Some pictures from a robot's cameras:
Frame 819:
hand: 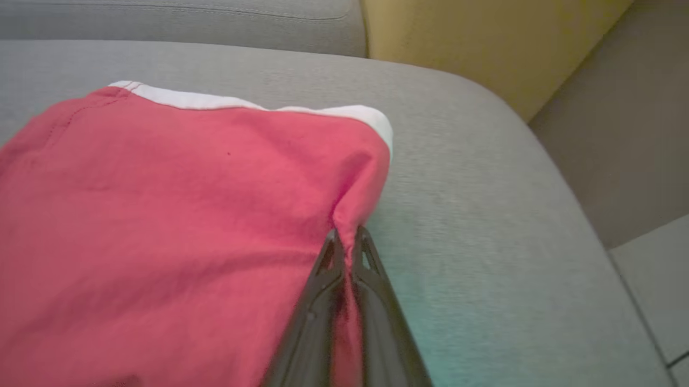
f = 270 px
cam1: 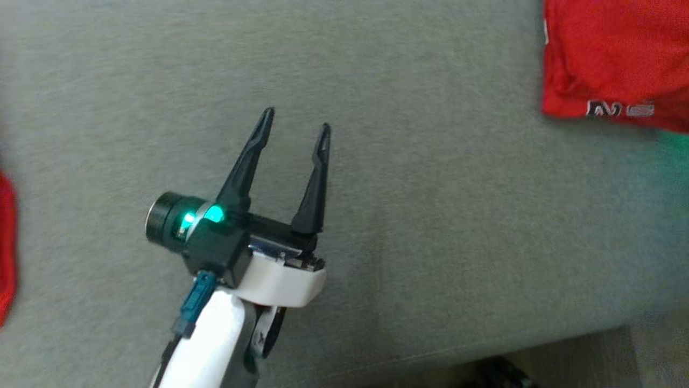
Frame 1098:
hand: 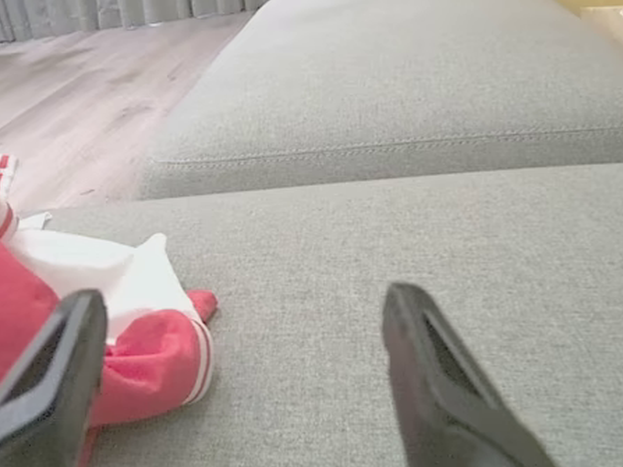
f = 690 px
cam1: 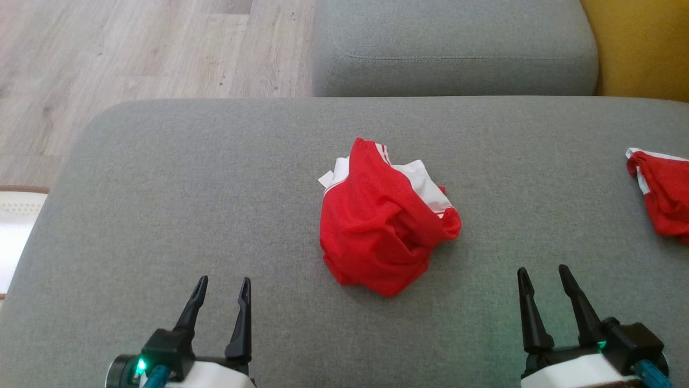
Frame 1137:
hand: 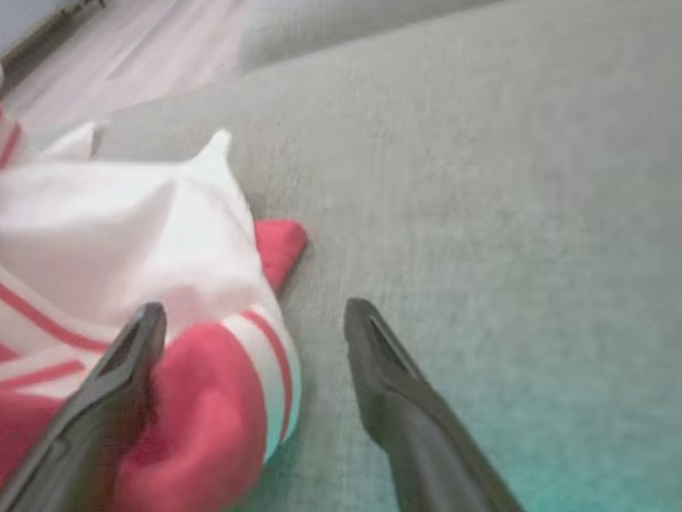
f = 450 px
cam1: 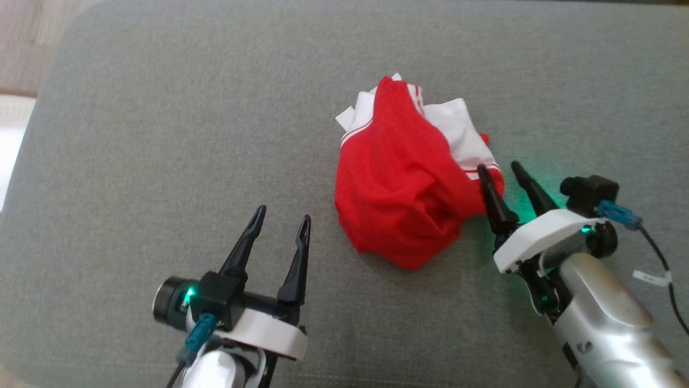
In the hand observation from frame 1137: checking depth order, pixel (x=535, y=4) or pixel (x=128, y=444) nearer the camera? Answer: Pixel (x=128, y=444).
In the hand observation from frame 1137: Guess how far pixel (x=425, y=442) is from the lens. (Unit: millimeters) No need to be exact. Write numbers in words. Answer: Seventy millimetres.
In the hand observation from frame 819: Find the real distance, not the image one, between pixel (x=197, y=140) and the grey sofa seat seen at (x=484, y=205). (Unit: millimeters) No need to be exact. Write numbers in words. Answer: One hundred ninety-six millimetres.
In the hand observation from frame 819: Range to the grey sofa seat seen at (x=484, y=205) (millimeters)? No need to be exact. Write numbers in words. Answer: One hundred ninety-seven millimetres.
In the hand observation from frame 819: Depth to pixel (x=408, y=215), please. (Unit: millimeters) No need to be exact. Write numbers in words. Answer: One hundred seventy-six millimetres.
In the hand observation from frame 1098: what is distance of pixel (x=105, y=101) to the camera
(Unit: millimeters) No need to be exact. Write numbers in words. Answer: Two thousand three hundred sixty millimetres.
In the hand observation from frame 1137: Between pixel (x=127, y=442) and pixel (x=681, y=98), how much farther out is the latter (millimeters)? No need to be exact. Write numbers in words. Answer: Eighty millimetres.
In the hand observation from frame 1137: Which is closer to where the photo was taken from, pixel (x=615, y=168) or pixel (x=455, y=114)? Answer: Pixel (x=615, y=168).
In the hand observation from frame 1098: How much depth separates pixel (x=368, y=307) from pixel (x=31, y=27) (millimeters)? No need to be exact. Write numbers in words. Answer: Three thousand six hundred forty millimetres.
